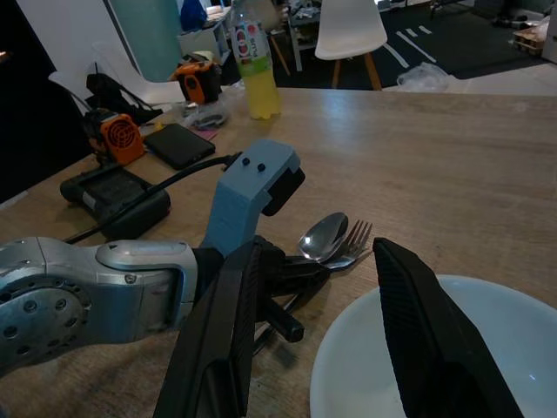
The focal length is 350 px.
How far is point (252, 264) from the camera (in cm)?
9.2
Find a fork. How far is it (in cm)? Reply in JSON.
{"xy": [352, 247], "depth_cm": 31.2}
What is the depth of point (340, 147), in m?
0.467
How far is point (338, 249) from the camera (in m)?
0.313
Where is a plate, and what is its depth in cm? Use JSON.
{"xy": [337, 395], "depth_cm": 18.5}
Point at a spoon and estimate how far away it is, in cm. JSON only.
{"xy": [322, 241], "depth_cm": 31.1}
